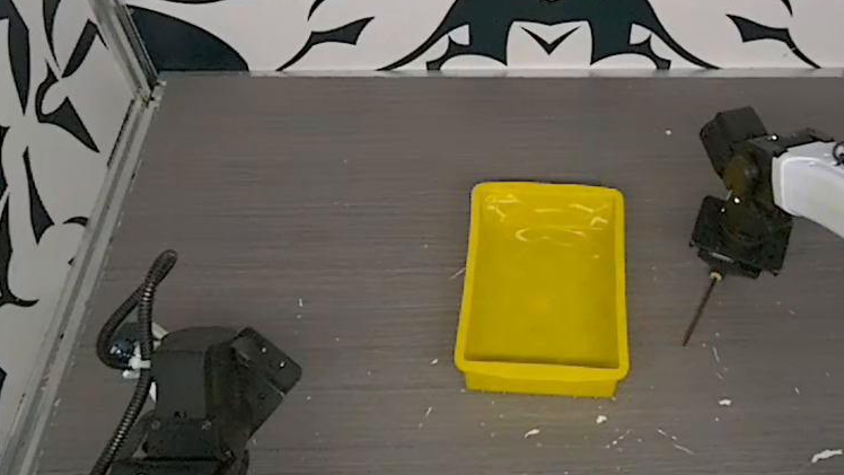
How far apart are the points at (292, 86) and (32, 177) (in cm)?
37.5
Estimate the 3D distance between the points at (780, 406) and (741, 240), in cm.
19.0
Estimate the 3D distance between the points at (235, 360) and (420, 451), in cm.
30.3
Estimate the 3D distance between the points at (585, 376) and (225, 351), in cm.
37.6
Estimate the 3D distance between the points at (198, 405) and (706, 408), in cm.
53.7
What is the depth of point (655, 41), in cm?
124.2
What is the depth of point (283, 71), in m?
1.271
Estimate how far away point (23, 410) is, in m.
0.970
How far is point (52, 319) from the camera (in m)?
1.050
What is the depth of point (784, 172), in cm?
75.3
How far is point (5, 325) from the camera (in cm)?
92.4
